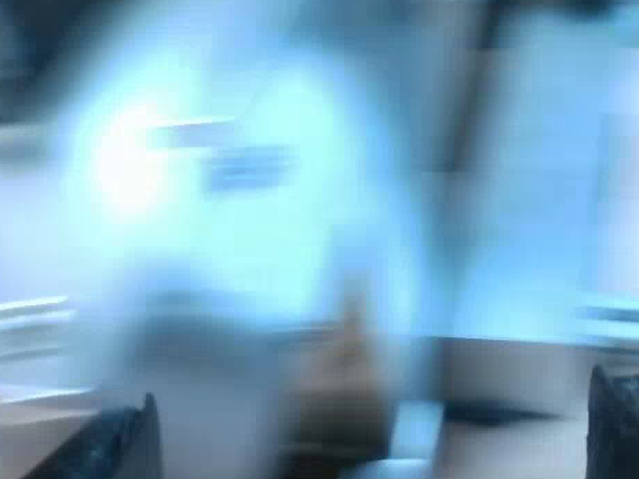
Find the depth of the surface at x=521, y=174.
18.6 in
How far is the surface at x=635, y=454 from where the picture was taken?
3.7 in
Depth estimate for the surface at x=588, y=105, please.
19.5 in
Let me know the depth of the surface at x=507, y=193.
18.3 in
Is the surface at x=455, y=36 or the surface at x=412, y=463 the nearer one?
the surface at x=412, y=463
